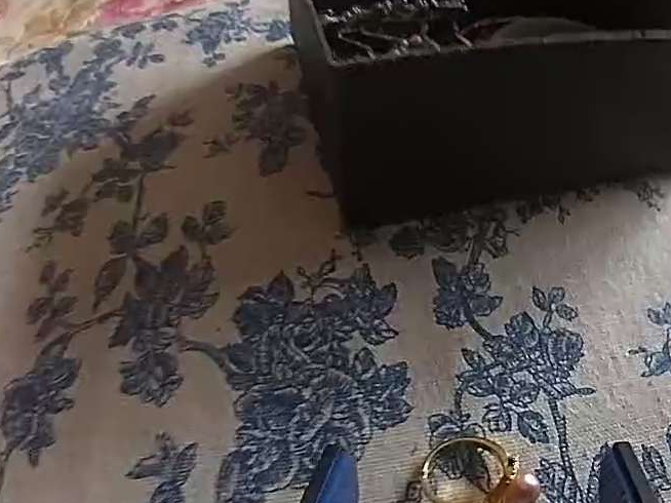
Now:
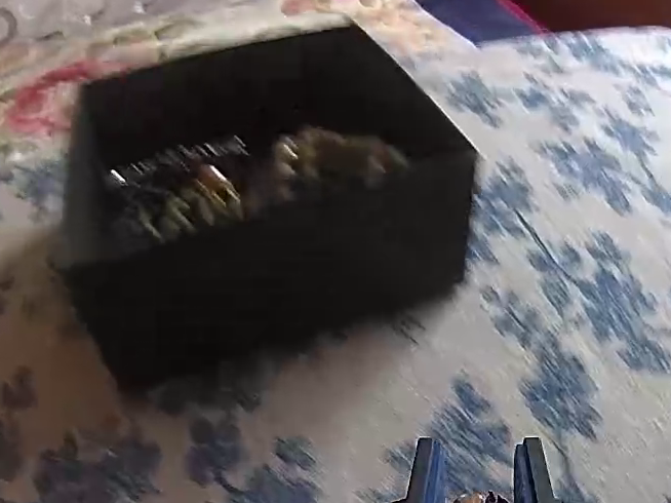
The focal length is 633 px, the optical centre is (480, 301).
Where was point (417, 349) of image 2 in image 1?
[663, 217]
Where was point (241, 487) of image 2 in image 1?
[499, 333]
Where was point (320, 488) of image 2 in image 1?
[586, 339]
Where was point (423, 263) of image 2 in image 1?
out of view
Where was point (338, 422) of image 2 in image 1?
[596, 276]
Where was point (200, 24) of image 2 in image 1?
out of view
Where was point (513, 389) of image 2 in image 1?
out of view
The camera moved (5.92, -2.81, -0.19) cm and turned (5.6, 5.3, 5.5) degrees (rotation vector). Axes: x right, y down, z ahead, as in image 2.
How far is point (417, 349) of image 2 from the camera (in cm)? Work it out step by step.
Same point in image 1: (663, 217)
Lens distortion: too large to triangulate
Depth by eye: about 20.7 cm
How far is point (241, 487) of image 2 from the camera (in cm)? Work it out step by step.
Same point in image 1: (499, 333)
Lens distortion: too large to triangulate
Depth by eye: about 16.5 cm
